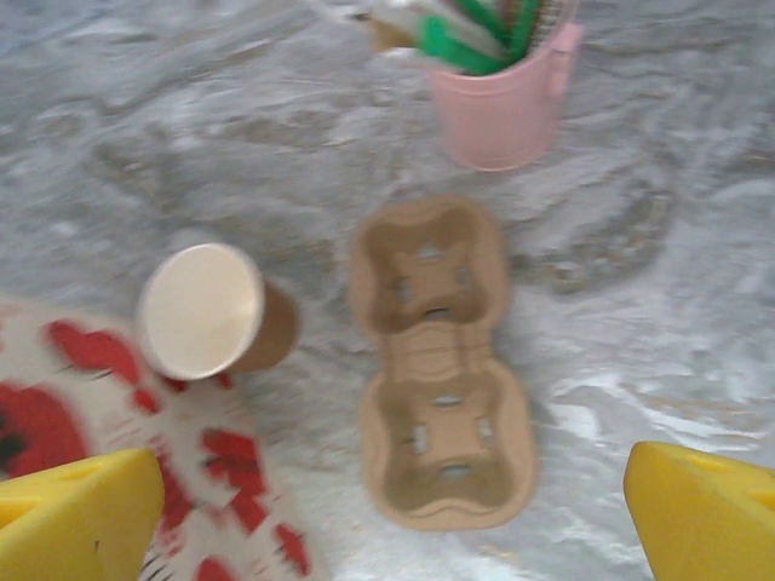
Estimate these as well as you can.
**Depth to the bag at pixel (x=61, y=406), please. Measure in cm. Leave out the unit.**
21.8

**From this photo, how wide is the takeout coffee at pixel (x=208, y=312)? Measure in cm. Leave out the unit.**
10.9

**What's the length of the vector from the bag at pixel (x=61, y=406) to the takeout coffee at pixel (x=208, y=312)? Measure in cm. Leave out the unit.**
14.9

